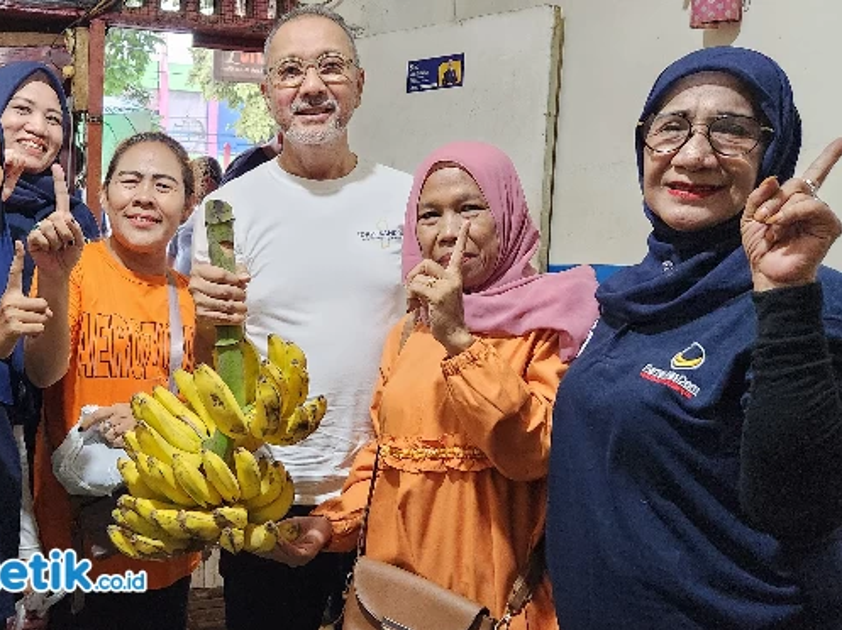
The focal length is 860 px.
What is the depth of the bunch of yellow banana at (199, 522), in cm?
133.3
